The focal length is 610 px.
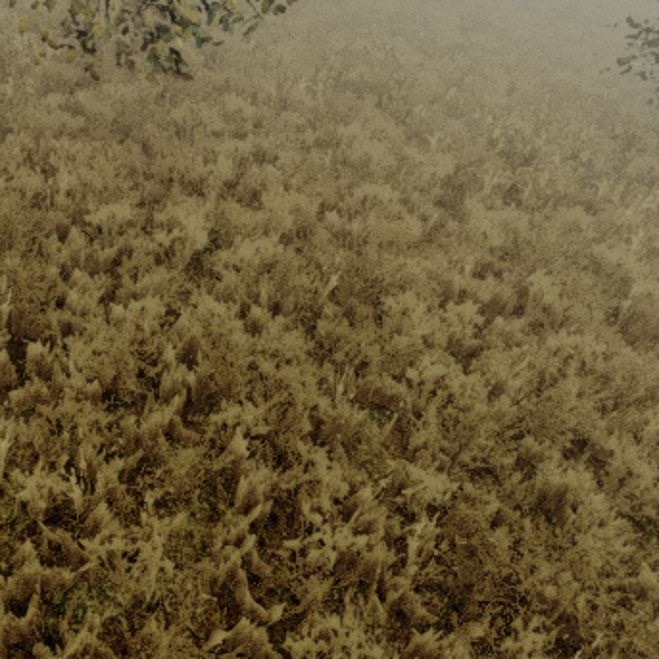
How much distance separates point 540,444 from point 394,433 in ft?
4.12

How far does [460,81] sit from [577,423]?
9.84 metres

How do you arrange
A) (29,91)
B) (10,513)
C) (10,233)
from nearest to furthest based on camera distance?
(10,513)
(10,233)
(29,91)

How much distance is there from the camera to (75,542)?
11.1 ft

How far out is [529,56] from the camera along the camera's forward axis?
16.1 meters

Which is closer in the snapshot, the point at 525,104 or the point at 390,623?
the point at 390,623

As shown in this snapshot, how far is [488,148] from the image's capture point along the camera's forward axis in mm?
9816

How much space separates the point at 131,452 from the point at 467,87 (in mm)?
10118

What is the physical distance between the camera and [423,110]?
1008cm

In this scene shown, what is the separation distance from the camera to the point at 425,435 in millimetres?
4990

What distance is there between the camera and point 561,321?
718 centimetres

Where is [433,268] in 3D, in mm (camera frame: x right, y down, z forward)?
(1060, -694, 6867)

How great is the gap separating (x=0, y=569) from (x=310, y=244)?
4134 mm

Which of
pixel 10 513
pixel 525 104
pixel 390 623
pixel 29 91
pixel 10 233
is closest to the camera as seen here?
pixel 10 513

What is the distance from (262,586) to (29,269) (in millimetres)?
2962

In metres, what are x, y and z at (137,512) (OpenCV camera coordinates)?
(-1.26, 1.17, 3.96)

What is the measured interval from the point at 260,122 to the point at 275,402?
230 inches

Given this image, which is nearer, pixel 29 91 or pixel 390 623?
pixel 390 623

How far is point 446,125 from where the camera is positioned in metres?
9.79

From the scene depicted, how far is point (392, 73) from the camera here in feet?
39.4

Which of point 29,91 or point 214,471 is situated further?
point 29,91

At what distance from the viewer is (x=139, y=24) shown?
5.74 metres

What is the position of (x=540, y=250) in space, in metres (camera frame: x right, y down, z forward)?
(2.29, -0.93, 7.34)
